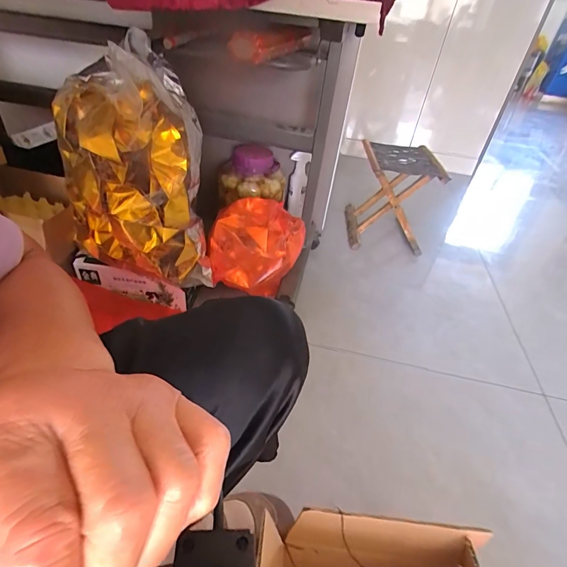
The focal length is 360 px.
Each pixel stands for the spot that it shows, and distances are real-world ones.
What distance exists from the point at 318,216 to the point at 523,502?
0.933 metres

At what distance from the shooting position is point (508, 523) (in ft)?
2.296

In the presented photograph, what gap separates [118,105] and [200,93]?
2.053 feet

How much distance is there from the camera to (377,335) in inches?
40.91

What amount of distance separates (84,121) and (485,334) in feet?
3.721

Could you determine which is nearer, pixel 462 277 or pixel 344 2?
pixel 344 2

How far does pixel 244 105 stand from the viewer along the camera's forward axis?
3.765 ft

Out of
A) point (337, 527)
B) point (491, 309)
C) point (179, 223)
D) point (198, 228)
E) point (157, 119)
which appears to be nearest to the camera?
point (337, 527)

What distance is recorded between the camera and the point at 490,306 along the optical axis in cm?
113.2

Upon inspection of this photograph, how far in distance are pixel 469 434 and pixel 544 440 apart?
154 mm

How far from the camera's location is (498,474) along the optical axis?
2.506 ft

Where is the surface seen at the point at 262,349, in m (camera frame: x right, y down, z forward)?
(-0.021, 0.065, 0.356)

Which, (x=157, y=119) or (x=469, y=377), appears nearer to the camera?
(x=157, y=119)

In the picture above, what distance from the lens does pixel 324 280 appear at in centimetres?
123.5

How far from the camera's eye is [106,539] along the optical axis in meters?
0.104

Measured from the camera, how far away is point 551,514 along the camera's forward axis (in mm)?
716

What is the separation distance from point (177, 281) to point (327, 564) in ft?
2.039

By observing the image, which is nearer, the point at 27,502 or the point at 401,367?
the point at 27,502

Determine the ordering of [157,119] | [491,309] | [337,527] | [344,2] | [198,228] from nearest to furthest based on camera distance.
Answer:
1. [337,527]
2. [344,2]
3. [157,119]
4. [198,228]
5. [491,309]

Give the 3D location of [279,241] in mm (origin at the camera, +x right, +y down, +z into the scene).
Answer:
(-12, -110, 927)

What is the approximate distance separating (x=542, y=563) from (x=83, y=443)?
2.882 ft

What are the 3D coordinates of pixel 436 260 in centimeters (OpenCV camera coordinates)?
(53.1, -8.0, 126.4)

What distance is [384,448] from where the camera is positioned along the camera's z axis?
779mm
